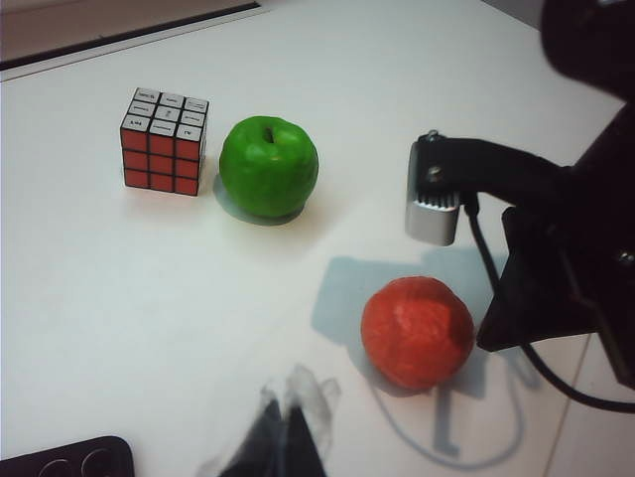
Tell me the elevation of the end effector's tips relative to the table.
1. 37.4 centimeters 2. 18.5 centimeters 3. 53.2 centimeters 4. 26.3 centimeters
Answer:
2
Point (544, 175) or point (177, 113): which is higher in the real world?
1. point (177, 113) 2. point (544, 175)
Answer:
2
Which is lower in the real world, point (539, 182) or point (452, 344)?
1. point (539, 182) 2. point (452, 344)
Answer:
2
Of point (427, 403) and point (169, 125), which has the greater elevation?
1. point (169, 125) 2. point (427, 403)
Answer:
1
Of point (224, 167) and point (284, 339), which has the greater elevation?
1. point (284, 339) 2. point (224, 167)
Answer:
2
